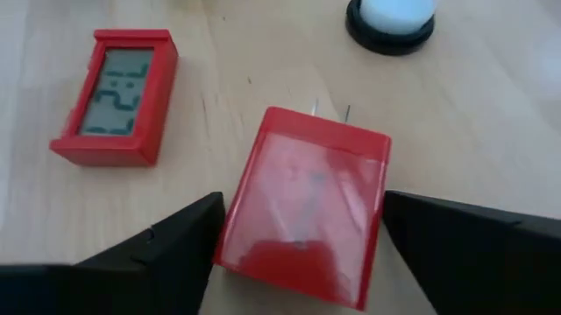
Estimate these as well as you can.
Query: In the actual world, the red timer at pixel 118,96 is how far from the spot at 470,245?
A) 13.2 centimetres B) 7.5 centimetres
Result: A)
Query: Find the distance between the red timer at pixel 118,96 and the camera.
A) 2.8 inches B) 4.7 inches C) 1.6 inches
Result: B)
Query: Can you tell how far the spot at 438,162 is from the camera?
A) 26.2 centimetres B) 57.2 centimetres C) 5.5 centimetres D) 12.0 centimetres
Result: D)
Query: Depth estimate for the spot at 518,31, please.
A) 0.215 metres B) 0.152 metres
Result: B)
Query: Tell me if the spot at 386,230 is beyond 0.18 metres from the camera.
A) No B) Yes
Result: A)
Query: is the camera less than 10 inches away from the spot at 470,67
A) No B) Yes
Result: B)
